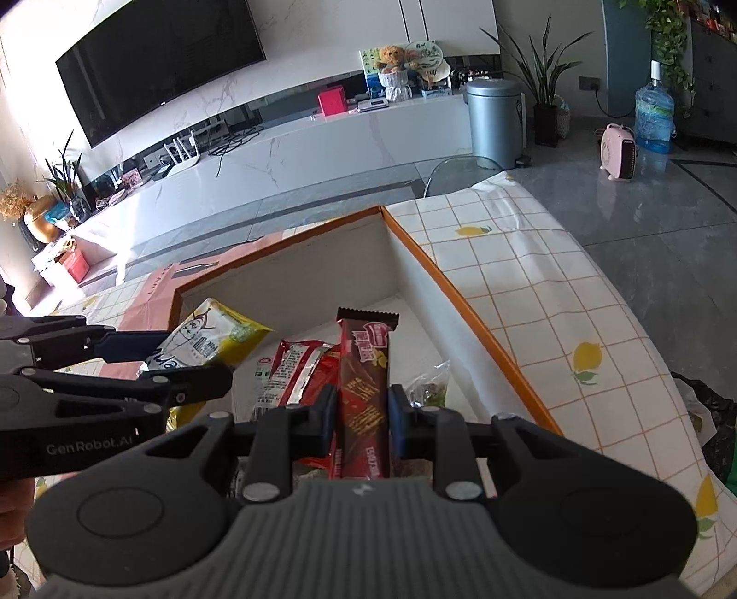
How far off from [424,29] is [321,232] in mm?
1661

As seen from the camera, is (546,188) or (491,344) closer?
(491,344)

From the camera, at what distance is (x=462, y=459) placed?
6.8 centimetres

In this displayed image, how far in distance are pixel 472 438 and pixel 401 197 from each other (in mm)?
1370

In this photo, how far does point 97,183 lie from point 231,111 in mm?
1108

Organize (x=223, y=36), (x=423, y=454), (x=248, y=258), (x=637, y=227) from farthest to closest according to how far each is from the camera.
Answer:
(x=223, y=36), (x=637, y=227), (x=248, y=258), (x=423, y=454)

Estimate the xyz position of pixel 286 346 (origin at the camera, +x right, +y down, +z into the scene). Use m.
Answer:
(-0.072, 0.034, 0.316)

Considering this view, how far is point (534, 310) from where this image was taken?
32.7 centimetres

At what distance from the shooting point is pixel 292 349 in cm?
30.9

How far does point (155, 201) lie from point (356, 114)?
115.8 cm

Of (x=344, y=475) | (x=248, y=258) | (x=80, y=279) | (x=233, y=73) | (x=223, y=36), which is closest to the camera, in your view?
(x=344, y=475)

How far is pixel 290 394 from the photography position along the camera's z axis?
10.60 inches

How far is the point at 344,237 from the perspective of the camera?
1.035 ft

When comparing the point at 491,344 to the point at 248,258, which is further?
the point at 248,258

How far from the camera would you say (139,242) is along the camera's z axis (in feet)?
5.708

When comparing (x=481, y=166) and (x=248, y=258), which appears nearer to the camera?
(x=248, y=258)

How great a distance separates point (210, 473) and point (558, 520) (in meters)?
0.069

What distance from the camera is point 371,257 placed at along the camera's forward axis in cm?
33.7

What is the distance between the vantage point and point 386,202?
1.353 meters

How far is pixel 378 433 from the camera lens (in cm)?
12.4

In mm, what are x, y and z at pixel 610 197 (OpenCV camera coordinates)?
(1008, -460, 1101)

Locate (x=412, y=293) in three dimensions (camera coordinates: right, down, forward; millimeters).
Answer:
(46, -16, 327)

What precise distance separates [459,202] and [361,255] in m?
0.244
